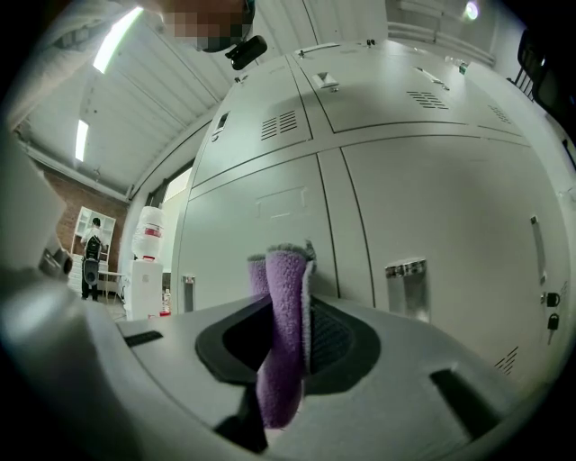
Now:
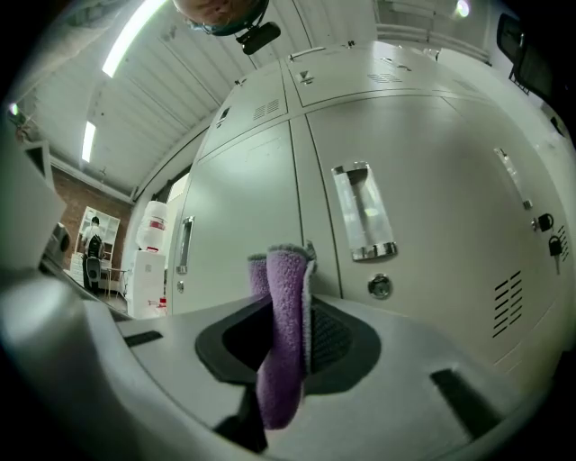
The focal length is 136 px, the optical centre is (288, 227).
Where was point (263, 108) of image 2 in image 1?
[273, 122]
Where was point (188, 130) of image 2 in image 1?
[184, 127]
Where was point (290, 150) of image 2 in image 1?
[324, 215]
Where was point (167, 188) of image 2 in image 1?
[164, 187]
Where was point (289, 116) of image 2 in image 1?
[316, 147]
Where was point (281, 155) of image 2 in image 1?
[311, 221]
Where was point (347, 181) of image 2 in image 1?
[401, 285]
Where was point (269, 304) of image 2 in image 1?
on the gripper
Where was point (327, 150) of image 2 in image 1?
[378, 229]
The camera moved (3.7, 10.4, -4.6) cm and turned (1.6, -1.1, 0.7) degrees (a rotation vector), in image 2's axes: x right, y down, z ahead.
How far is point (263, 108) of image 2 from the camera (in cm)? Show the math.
Match in image 1: (273, 122)
Lens distortion: too large to triangulate
Estimated depth ≈ 26.8 cm
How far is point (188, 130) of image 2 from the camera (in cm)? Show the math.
Match in image 1: (184, 127)
Lens distortion: too large to triangulate
Estimated depth ≈ 167.7 cm
